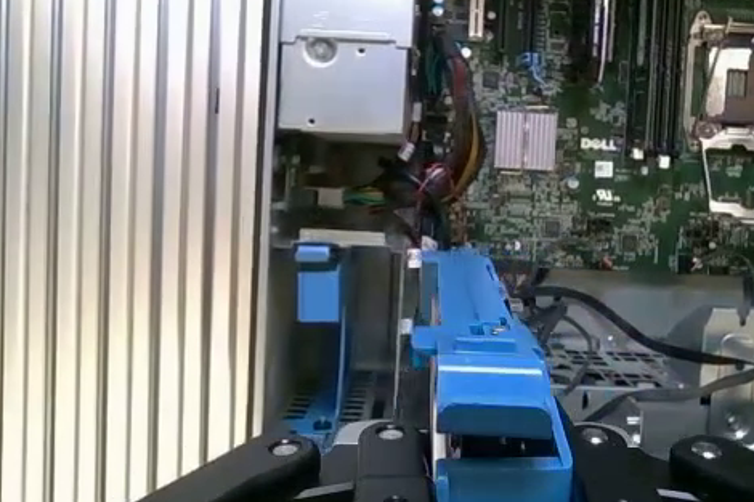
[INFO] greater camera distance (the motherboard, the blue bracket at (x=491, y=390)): The motherboard
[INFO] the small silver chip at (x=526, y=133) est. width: 4.4cm
